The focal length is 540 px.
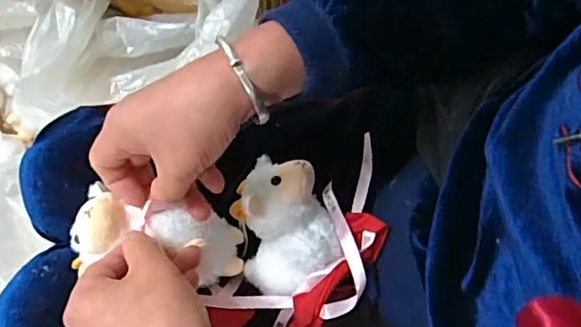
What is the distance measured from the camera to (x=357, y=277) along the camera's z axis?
1.312 ft

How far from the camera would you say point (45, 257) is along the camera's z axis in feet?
1.393

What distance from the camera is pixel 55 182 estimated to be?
428 mm

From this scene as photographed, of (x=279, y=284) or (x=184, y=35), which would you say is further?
(x=184, y=35)

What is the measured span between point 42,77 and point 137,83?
0.381 feet

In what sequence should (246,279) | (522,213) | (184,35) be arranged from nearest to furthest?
(522,213), (246,279), (184,35)

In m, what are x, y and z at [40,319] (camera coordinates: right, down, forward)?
(-0.176, 0.110, 0.383)

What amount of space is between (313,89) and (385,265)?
155 mm

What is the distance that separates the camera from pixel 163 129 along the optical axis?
331 mm

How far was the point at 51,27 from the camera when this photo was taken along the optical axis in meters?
0.686

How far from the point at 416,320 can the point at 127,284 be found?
0.199m

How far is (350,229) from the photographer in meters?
0.419

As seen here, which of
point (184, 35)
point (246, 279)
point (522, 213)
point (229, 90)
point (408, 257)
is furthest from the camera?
point (184, 35)

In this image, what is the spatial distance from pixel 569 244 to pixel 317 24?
0.183m

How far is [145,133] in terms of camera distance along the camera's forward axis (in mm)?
334

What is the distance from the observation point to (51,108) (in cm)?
61.8

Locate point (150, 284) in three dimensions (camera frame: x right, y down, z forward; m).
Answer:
(-0.078, 0.067, 0.304)

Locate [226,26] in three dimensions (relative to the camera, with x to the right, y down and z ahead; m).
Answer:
(-0.064, -0.138, 0.546)

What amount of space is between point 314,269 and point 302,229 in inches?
1.23

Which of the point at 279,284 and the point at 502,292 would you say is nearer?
the point at 502,292

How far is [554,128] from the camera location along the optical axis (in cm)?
27.4

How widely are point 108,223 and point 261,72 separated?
15.6 centimetres

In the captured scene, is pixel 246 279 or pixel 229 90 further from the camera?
pixel 246 279
